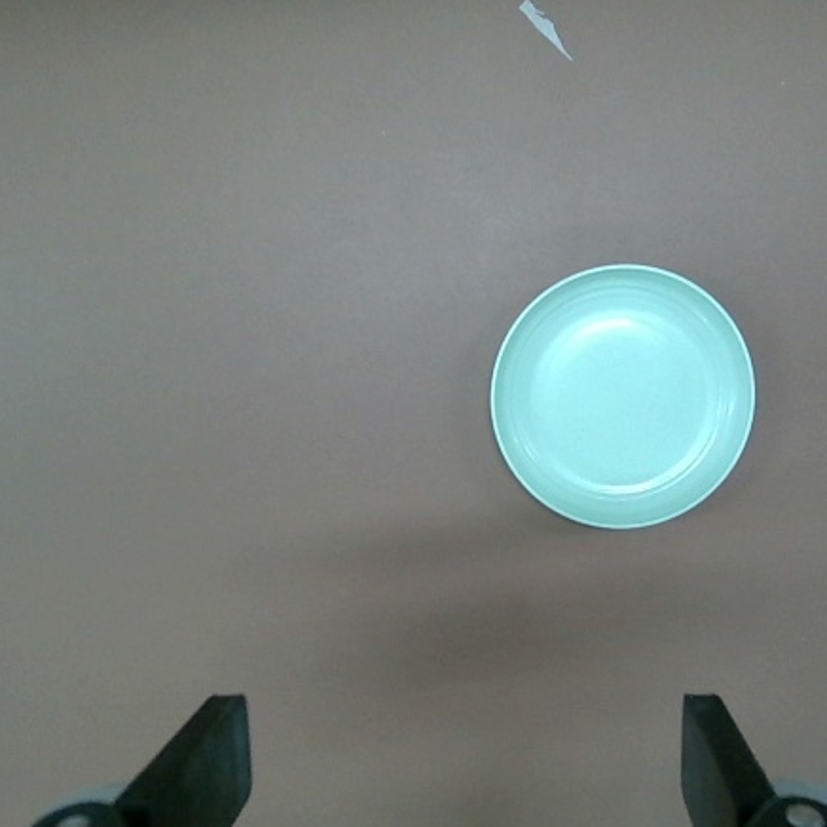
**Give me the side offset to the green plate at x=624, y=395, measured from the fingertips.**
3.7in to the right

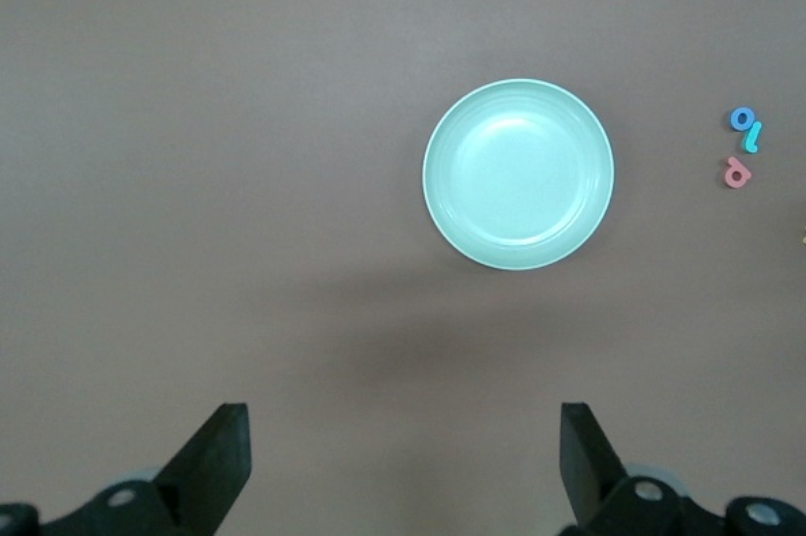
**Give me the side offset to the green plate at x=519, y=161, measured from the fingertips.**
3.7in to the right

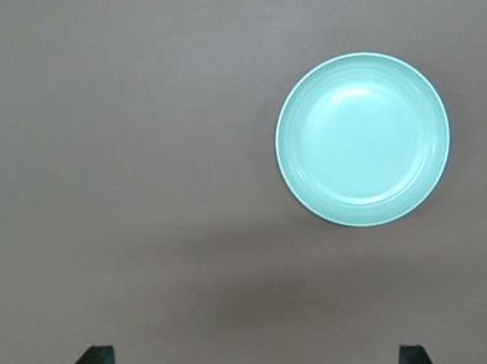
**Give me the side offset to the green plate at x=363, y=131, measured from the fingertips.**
3.8in to the right

